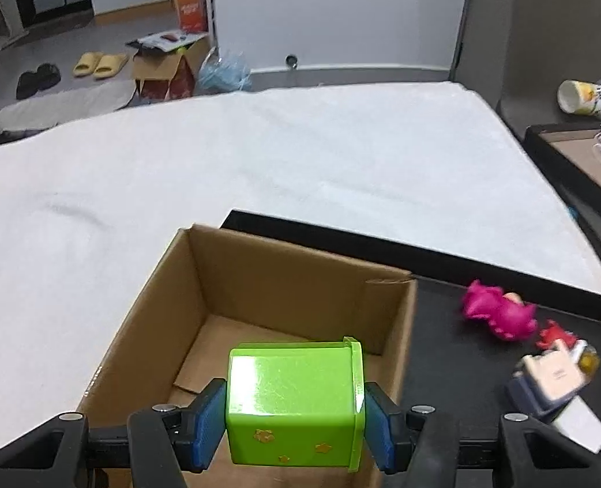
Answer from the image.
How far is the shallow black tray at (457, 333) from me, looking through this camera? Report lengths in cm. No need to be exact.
34 centimeters

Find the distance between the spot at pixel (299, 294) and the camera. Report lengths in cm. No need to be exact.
29 centimeters

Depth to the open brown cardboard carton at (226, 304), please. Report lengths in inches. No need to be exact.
13 inches

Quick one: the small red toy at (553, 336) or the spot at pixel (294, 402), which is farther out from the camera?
the small red toy at (553, 336)

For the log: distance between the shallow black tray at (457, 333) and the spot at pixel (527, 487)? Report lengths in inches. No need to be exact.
12 inches

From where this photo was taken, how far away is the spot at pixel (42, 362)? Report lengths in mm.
321 millimeters

